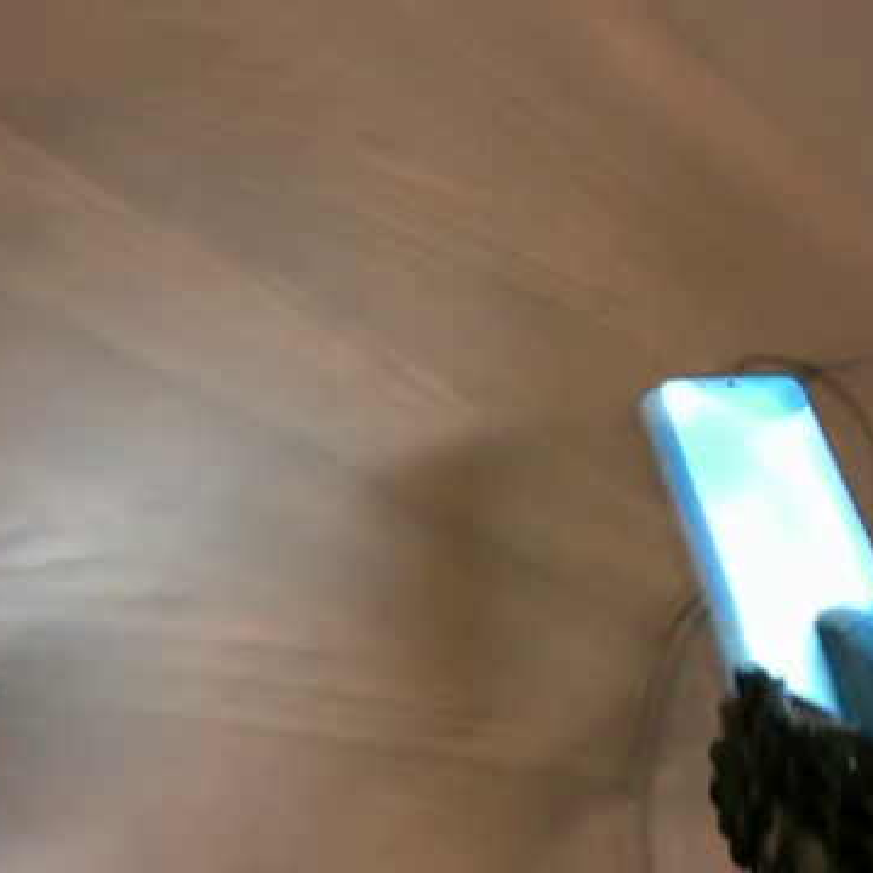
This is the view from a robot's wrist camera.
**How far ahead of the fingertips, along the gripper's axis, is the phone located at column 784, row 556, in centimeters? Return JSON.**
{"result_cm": 18}

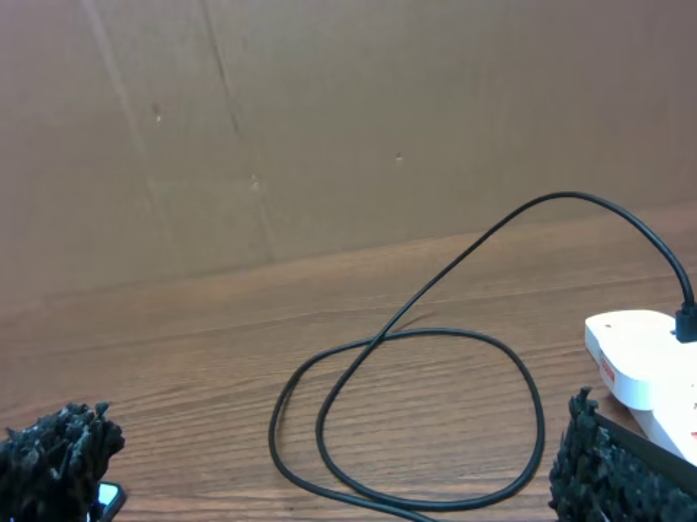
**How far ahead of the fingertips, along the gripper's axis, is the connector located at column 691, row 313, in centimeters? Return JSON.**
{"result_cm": 16}

